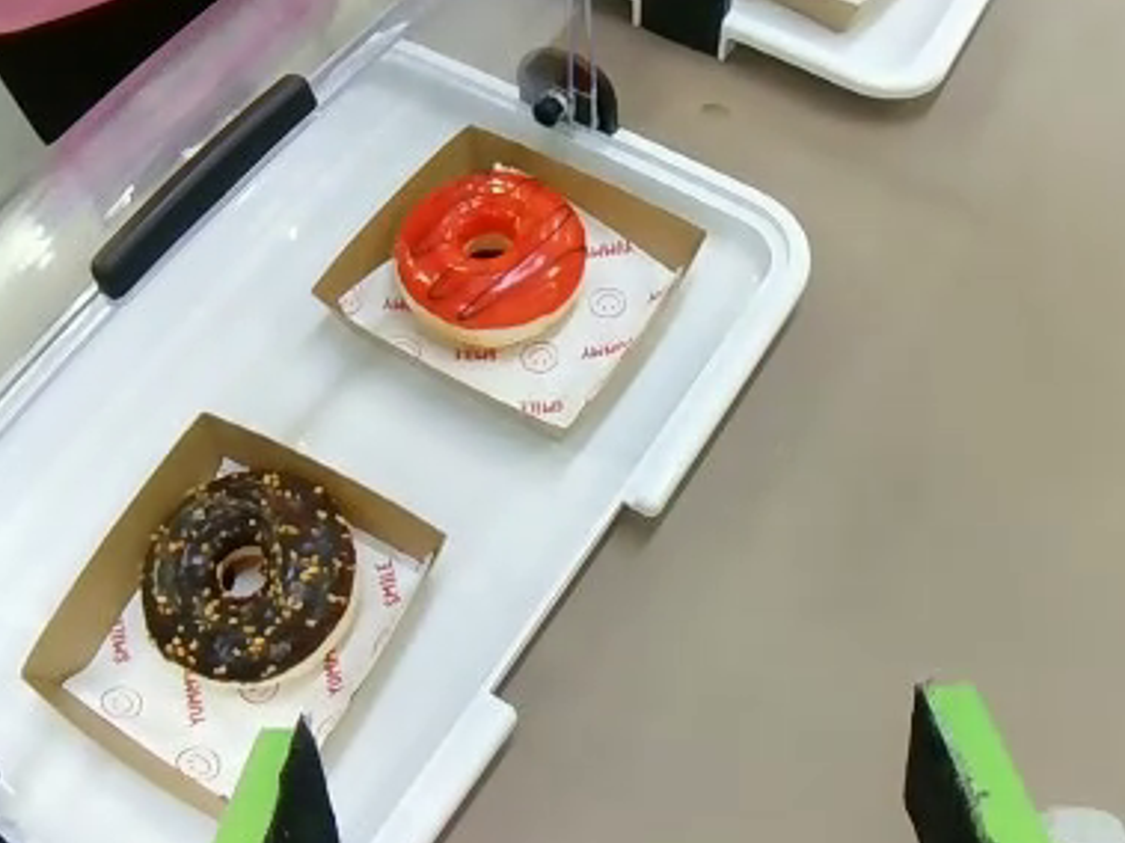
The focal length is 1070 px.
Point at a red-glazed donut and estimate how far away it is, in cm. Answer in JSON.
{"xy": [488, 250], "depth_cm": 50.8}
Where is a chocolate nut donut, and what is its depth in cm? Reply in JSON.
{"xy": [250, 562], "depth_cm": 42.7}
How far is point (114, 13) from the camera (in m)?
0.696
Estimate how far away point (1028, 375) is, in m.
0.510
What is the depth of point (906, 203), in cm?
56.4
